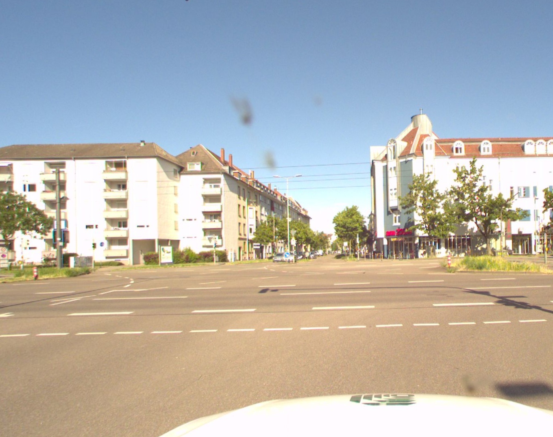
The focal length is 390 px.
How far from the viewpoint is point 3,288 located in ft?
74.3

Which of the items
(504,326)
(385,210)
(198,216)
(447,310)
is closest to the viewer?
(504,326)

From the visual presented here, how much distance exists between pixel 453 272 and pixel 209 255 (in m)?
47.0

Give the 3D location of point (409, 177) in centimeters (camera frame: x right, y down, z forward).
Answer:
(1789, -560, 5080)

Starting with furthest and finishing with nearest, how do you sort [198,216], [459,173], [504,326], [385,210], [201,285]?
[198,216] → [385,210] → [459,173] → [201,285] → [504,326]

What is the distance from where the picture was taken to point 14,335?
8.72 m

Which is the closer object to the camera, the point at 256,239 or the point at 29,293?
the point at 29,293

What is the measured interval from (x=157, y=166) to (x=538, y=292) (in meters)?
57.4

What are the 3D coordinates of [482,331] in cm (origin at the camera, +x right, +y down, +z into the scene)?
(349, 189, 600)

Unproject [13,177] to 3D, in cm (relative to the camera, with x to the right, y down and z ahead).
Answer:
(-3421, -525, 6524)

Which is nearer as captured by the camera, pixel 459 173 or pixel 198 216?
pixel 459 173

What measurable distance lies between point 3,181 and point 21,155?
4588 millimetres

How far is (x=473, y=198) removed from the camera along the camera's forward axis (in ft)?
148

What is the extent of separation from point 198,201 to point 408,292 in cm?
5739

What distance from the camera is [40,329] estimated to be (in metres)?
9.18

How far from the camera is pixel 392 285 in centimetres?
1397

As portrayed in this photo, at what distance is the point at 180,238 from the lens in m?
67.0

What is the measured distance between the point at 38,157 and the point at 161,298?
59309 millimetres

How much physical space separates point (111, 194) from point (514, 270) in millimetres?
55752

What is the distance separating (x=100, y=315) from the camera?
427 inches

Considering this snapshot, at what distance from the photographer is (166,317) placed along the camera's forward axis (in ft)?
32.2

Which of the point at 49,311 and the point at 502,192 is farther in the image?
the point at 502,192

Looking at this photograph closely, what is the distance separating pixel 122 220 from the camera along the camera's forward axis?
6291 centimetres
